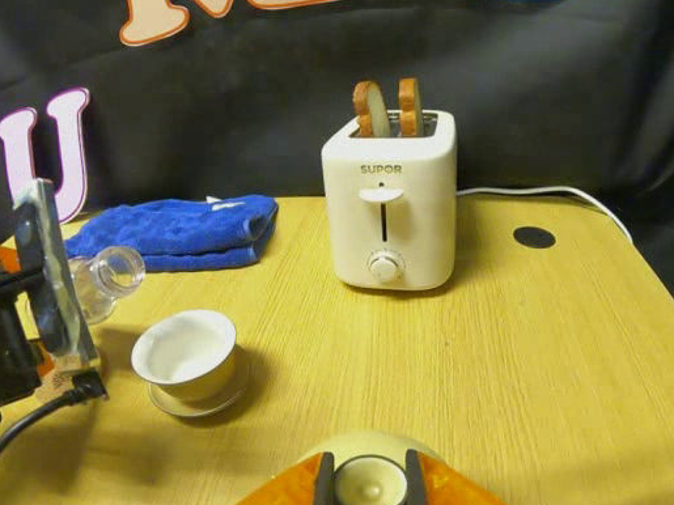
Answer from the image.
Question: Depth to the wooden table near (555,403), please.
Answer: 10.7in.

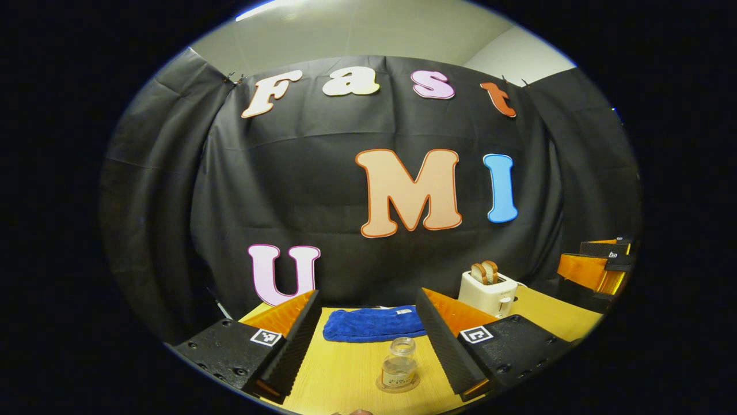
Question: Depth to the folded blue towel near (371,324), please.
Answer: 16.7in.

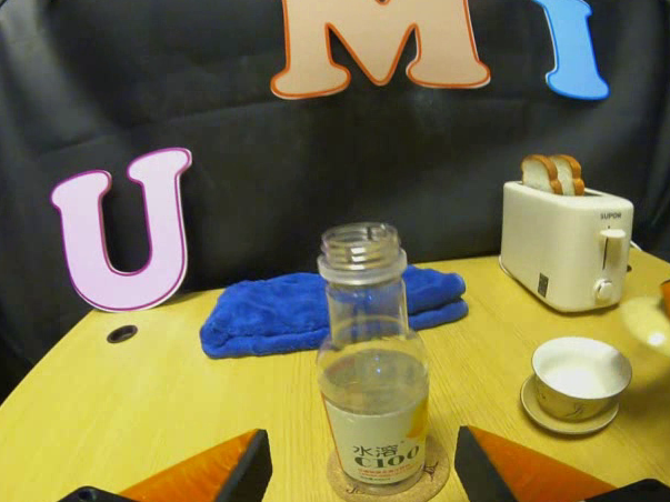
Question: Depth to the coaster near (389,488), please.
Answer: 6.7in.

